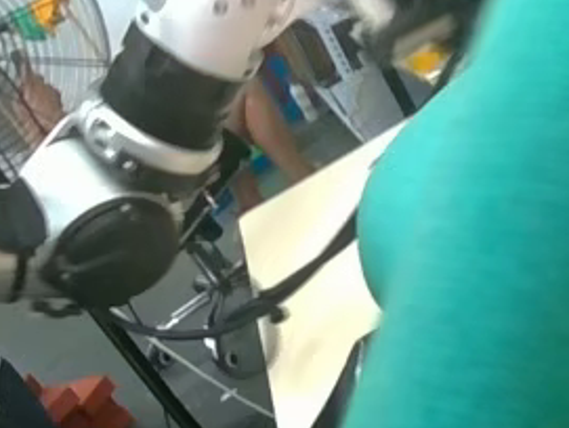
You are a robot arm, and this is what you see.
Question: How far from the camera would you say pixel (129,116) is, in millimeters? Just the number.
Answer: 375

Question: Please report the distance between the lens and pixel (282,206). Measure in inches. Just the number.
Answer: 28

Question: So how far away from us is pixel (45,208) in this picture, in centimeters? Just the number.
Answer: 37

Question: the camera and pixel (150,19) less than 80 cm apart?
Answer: yes

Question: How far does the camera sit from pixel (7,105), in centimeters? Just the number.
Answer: 113

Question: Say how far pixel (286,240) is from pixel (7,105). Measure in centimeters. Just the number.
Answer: 62

